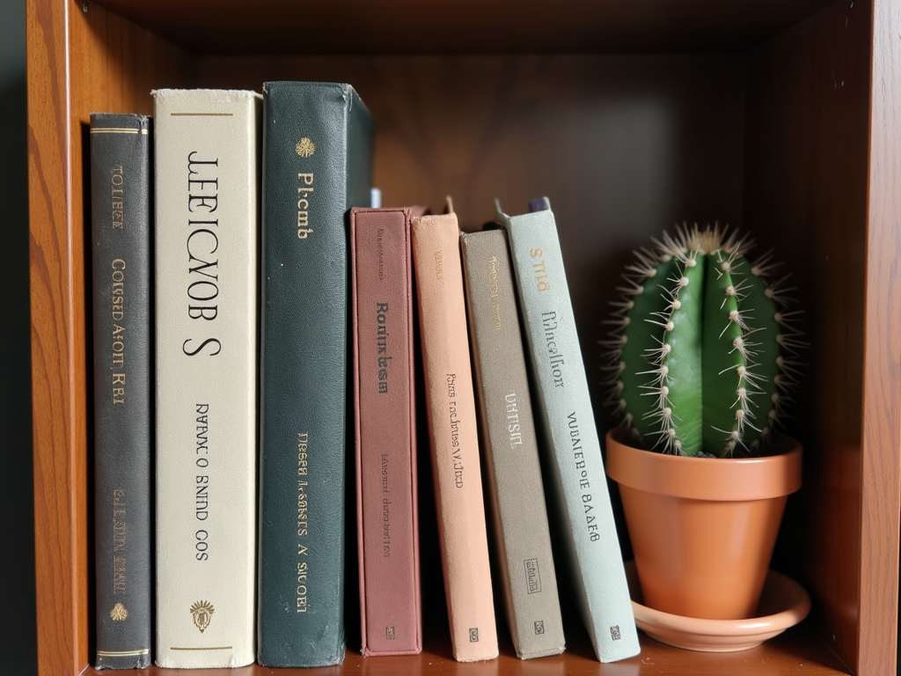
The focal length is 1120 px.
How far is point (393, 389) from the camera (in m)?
0.468
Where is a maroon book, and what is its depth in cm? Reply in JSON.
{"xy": [386, 432], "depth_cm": 46.8}
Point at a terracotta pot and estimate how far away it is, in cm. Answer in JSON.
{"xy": [702, 525], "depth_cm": 48.6}
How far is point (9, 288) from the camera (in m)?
0.602
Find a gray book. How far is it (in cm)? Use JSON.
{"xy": [512, 450], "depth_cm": 47.3}
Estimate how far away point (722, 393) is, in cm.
48.6
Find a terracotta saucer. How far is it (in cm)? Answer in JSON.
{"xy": [724, 633], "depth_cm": 47.7}
